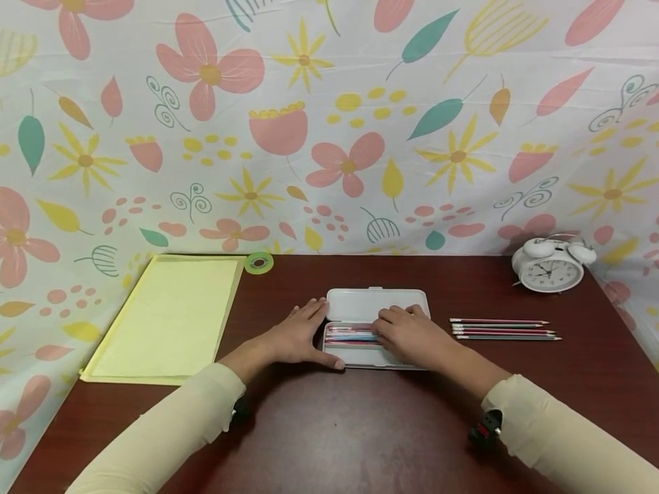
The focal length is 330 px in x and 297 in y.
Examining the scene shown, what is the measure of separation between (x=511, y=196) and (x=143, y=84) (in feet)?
2.080

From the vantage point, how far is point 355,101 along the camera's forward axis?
45.4 cm

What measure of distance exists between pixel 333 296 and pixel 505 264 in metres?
0.402

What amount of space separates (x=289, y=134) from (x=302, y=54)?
128 millimetres

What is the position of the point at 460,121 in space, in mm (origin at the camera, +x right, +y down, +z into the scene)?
(188, -202, 472)

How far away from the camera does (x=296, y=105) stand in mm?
451

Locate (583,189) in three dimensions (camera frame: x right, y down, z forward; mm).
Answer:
(437, -109, 566)

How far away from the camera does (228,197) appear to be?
2.032 feet

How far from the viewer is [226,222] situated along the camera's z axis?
696 mm

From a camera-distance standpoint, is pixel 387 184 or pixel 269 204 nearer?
pixel 387 184

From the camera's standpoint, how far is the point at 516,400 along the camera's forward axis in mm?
392

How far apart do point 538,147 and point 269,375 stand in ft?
1.932

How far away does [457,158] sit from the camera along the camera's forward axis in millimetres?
523

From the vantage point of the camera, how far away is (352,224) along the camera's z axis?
68.0 centimetres

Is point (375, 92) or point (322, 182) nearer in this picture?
point (375, 92)

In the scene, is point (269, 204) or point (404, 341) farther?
point (269, 204)

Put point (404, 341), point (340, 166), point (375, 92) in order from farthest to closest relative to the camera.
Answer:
1. point (340, 166)
2. point (404, 341)
3. point (375, 92)

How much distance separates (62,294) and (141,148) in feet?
1.012

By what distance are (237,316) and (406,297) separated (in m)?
0.350

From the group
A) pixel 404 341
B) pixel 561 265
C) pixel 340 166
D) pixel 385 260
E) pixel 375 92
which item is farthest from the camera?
pixel 385 260

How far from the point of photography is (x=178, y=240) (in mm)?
760

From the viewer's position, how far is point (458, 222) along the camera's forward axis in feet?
2.130

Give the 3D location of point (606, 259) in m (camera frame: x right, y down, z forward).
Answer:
(0.561, 0.027, 0.666)
